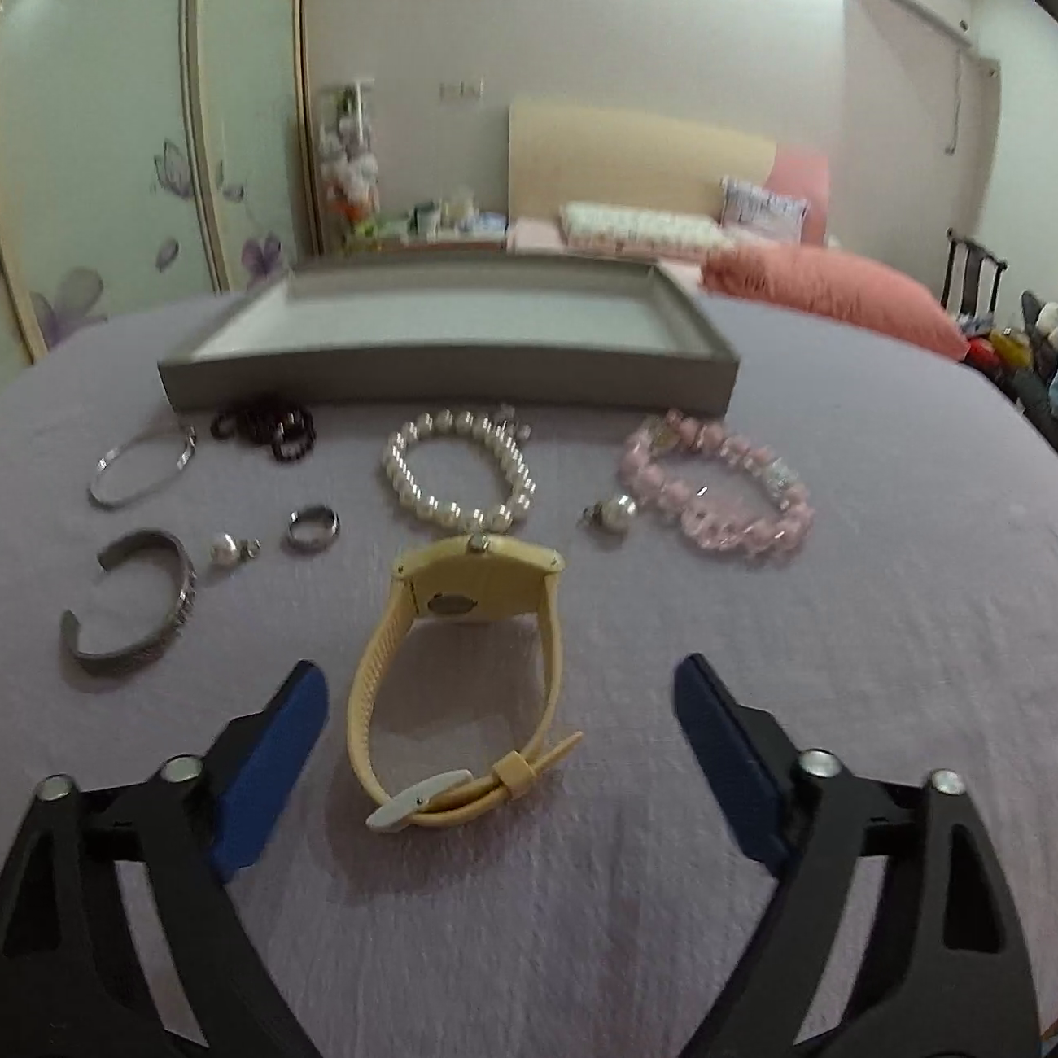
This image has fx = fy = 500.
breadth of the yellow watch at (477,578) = 2.1 inches.
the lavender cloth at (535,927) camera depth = 3.7 inches.
